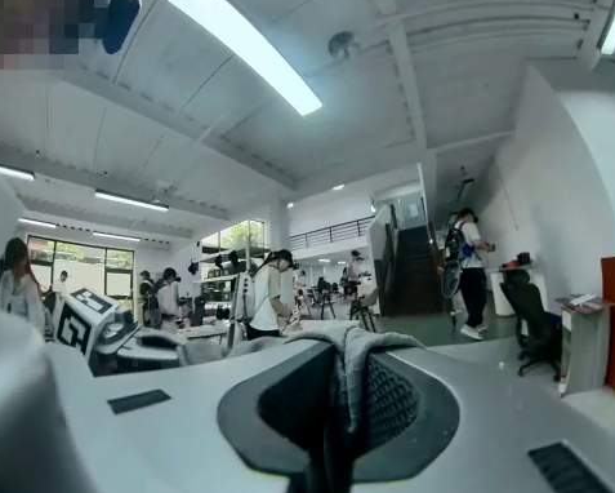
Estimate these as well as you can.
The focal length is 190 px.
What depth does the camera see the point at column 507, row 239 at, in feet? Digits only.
7.5
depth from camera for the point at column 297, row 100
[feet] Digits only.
4.0
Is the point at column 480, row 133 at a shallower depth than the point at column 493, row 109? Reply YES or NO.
NO
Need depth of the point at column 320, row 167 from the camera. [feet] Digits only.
9.3
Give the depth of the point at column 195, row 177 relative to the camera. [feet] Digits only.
9.3
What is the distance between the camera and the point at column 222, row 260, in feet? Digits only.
11.0
